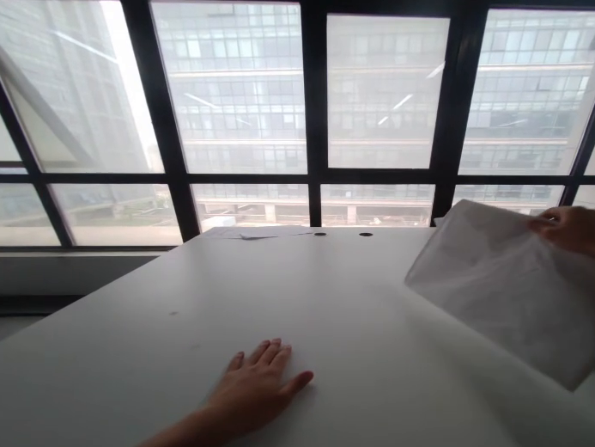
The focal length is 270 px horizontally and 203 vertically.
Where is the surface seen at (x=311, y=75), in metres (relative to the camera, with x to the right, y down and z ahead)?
(0.088, -1.009, 1.482)

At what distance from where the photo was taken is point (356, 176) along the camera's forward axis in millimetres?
1666

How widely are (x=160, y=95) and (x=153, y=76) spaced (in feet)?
0.385

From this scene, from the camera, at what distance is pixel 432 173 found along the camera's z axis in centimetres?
160.7

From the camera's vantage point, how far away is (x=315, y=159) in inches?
66.08

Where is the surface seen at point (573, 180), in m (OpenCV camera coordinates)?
(1.903, -0.400, 1.640)

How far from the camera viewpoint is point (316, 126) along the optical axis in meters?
1.573

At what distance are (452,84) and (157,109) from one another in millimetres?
1651

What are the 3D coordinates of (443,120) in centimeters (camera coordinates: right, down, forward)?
(84.8, -79.1, 151.3)

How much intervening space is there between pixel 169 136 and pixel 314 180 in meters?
0.887

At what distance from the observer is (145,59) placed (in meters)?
1.629

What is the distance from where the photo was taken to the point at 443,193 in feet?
5.377

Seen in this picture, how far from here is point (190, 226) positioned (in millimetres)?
2055

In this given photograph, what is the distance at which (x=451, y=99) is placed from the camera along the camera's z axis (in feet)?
4.839

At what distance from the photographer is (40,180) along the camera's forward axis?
2.054 meters
